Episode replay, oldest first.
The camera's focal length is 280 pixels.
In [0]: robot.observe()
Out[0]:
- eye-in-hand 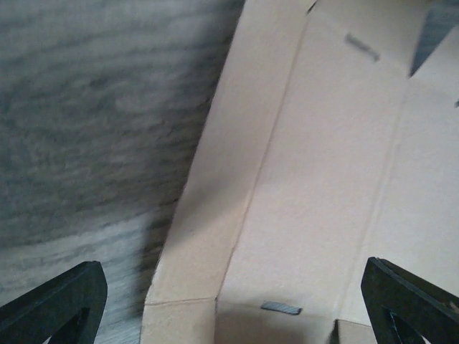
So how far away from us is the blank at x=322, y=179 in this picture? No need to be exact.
180 millimeters.
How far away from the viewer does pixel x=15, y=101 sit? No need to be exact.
120 millimeters.
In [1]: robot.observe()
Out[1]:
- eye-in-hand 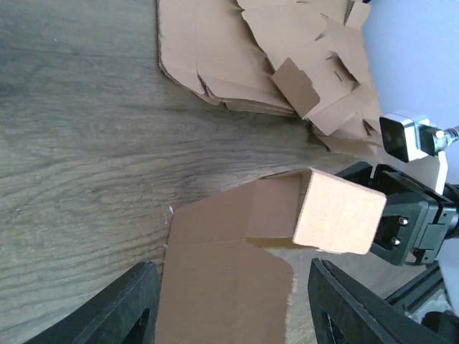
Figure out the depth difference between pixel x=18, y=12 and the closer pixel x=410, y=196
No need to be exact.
83 millimeters.
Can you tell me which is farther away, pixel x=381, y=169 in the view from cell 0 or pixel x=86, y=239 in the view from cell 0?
Pixel x=381, y=169 in the view from cell 0.
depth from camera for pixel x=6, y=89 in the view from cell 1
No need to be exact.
298 millimeters.
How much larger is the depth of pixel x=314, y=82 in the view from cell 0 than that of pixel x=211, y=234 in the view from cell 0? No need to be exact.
24 millimeters.
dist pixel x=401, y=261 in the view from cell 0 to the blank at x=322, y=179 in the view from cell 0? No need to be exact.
99 millimeters.
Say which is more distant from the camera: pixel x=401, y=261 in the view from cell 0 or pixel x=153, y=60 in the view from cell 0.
Pixel x=401, y=261 in the view from cell 0.
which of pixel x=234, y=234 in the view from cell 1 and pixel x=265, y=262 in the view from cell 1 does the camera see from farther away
Pixel x=234, y=234 in the view from cell 1.
